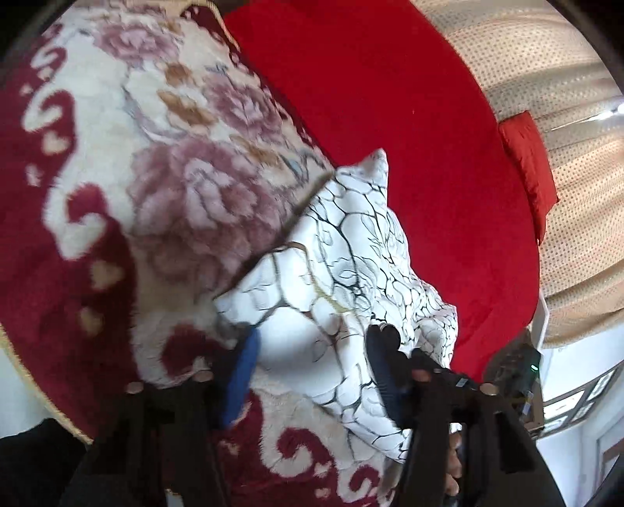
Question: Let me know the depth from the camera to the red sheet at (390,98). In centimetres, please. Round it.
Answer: Somewhere near 43 centimetres.

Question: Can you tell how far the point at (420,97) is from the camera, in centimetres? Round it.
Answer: About 43 centimetres from the camera.

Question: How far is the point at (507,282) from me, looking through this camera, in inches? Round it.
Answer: That's 23 inches.

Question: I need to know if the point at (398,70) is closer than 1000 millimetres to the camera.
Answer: Yep

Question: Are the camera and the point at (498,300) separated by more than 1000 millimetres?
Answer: Nope

